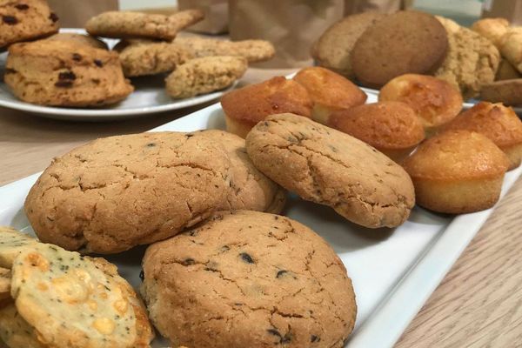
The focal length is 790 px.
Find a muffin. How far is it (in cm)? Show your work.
Pixel: (457, 172)
Opposite edges: (410, 175), (506, 169)
Size in the image = √((506 − 410)² + (175 − 169)²) = 96 px
True size ≈ 4.7 cm
Distance from the camera = focal length × true size ÷ size in the image = 790 × 4.7 ÷ 96 = 38.7 cm
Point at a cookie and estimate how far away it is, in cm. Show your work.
Pixel: (129, 191)
Opposite edges: (26, 214), (228, 167)
Size in the image = √((228 − 26)² + (214 − 167)²) = 207 px
True size ≈ 8.2 cm
Distance from the camera = focal length × true size ÷ size in the image = 790 × 8.2 ÷ 207 = 31.3 cm
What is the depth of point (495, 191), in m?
0.383
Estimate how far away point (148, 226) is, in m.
0.304
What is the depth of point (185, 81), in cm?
50.3
